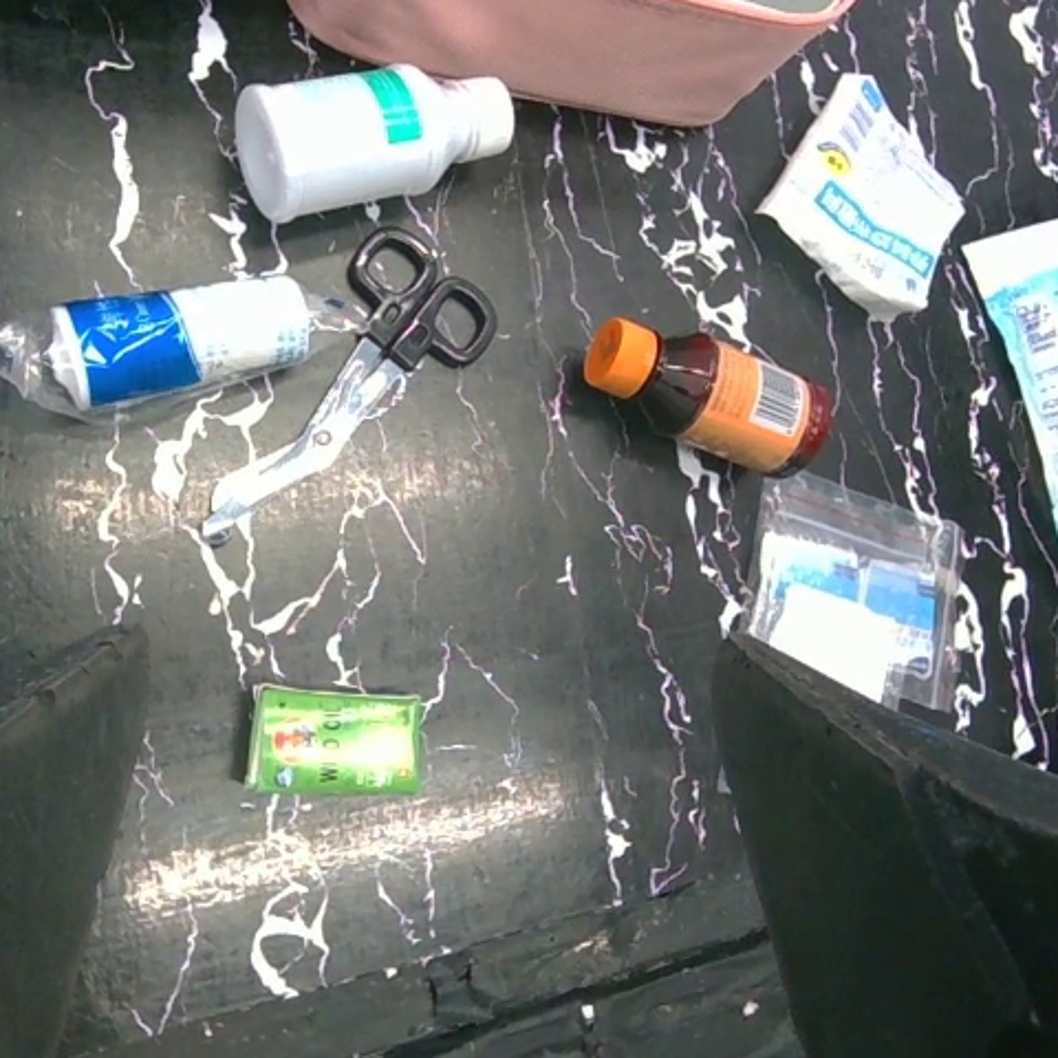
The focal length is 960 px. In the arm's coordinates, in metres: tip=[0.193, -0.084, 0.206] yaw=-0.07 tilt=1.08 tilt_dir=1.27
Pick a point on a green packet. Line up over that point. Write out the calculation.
Green packet: at (331, 737)
Where the gripper would land: (207, 669)
Error right in the picture ≈ 0.039 m
Error up in the picture ≈ -0.022 m
Picture right, in the arm's axes = (cos(yaw), sin(yaw)) = (cos(-0.07), sin(-0.07)) = (0.998, -0.070)
Picture up, in the arm's axes = (-sin(yaw), cos(yaw)) = (0.070, 0.998)
Move = error right × picture right + error up × picture up = 0.039 × (0.998, -0.070) + (-0.022) × (0.070, 0.998) = (0.037, -0.025) m
Target = tip + move = (0.193, -0.084) + (0.037, -0.025) = (0.230, -0.109) m
Length of the move = √(0.037² + (-0.025)²) = 0.045 m
Lined up before the move (within 0.02 m)? 0.045 ≥ 0.02, so no
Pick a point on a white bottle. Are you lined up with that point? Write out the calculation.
White bottle: at (351, 137)
Where the gripper would land: (207, 669)
Error right in the picture ≈ 0.033 m
Error up in the picture ≈ 0.180 m
Picture right, in the arm's axes = (cos(yaw), sin(yaw)) = (cos(-0.07), sin(-0.07)) = (0.998, -0.070)
Picture up, in the arm's axes = (-sin(yaw), cos(yaw)) = (0.070, 0.998)
Move = error right × picture right + error up × picture up = 0.033 × (0.998, -0.070) + 0.180 × (0.070, 0.998) = (0.046, 0.177) m
Target = tip + move = (0.193, -0.084) + (0.046, 0.177) = (0.239, 0.093) m
Length of the move = √(0.046² + 0.177²) = 0.183 m
Lined up (within 0.02 m)? 0.183 ≥ 0.02, so no
